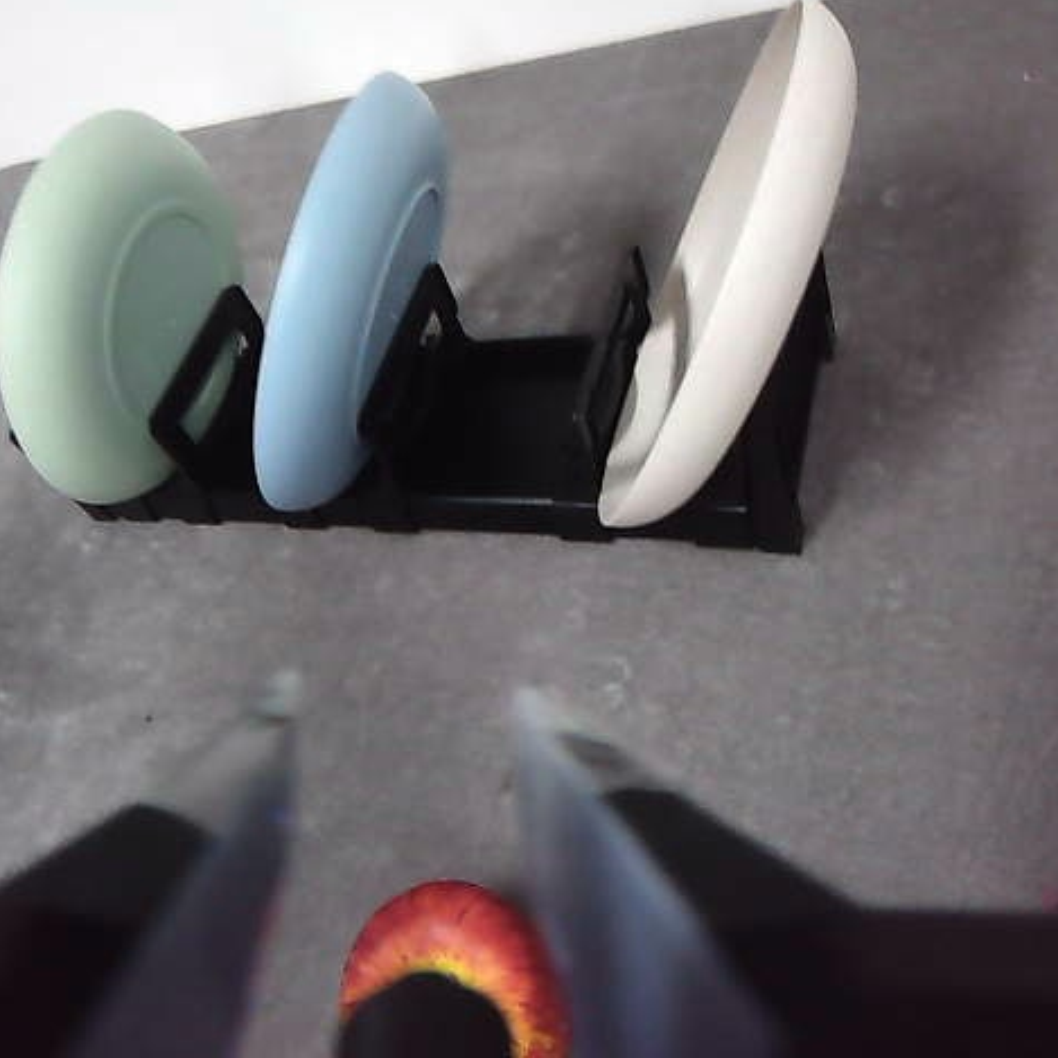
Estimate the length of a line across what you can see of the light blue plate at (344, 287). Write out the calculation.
True size ≈ 18.4 cm
Edge pixels: (275, 509), (416, 87)
Apparent size = √((416 - 275)² + (509 - 87)²) = 445 px
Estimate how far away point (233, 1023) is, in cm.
10.2
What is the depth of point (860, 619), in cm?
38.2
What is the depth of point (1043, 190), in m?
0.466
